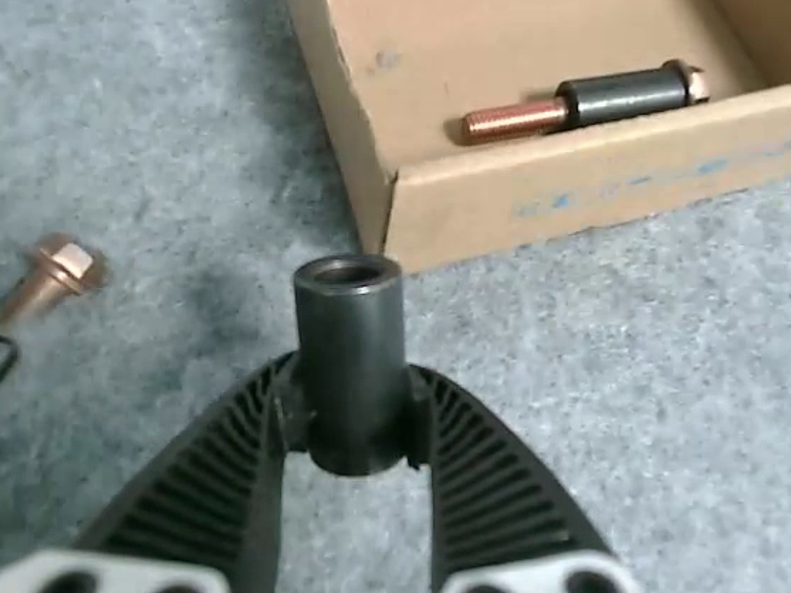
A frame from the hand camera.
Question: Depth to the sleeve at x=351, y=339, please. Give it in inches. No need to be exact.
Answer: 4 inches

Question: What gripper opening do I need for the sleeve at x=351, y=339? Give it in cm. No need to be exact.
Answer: 2 centimetres

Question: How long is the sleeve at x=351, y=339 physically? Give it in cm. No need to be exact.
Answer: 4 centimetres

